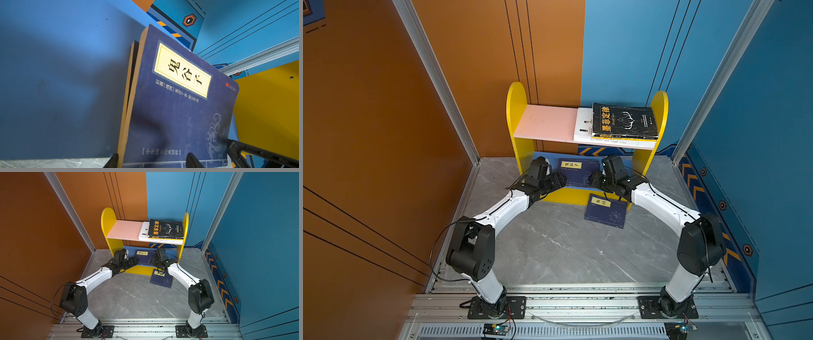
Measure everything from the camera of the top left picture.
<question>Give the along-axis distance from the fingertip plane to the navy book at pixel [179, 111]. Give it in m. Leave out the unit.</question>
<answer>0.041</answer>
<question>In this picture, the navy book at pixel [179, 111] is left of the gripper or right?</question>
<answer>right</answer>
